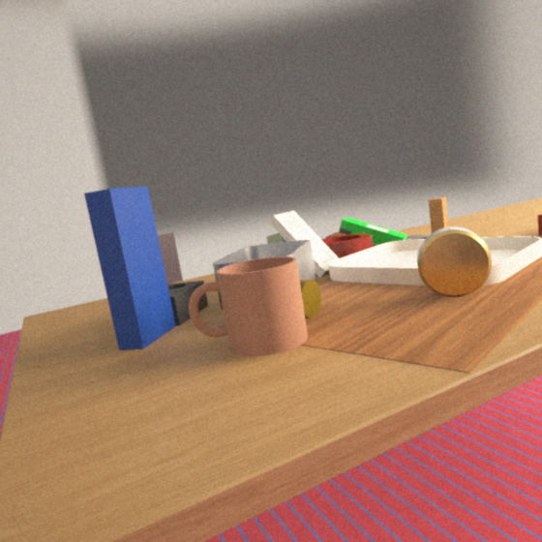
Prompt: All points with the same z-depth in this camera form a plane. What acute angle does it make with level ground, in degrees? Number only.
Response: 80

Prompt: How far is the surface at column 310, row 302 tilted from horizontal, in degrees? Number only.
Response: 90

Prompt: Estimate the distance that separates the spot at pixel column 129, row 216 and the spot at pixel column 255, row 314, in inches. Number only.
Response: 8.5

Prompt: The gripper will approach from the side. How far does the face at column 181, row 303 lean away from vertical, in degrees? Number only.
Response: 0

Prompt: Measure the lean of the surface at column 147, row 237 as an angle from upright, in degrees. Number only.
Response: 0

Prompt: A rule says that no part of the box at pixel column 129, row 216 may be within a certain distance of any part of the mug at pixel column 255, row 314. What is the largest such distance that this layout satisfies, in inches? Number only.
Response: 3.6

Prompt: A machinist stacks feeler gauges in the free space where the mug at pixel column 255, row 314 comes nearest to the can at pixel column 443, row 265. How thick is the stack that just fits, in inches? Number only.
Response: 6.5

